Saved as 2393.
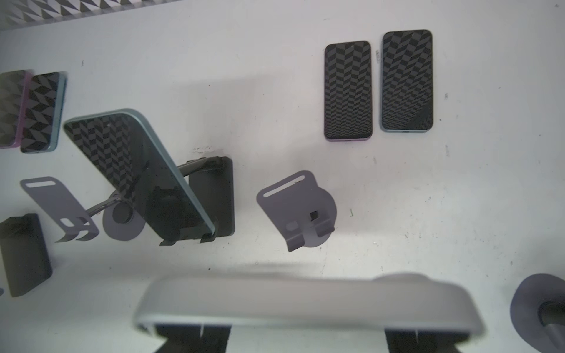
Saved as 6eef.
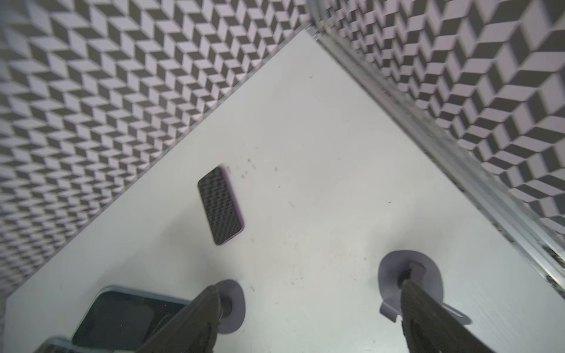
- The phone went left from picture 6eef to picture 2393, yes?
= no
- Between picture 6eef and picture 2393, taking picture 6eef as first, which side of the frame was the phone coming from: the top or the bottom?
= the bottom
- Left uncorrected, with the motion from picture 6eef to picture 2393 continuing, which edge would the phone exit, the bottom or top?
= top
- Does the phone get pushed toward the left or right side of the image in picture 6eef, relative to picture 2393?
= left
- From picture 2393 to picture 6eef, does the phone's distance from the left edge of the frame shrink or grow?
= shrink
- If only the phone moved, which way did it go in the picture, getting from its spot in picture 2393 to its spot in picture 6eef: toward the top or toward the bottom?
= toward the bottom
